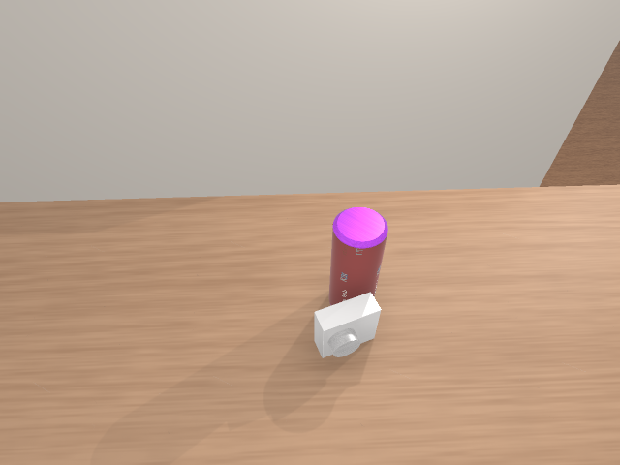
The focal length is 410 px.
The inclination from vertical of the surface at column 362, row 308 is 90°.
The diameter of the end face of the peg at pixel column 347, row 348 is 30 mm.
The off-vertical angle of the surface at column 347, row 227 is 90°.
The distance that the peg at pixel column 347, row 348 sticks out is 14 mm.
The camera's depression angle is 48°.
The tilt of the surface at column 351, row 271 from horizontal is 90°.
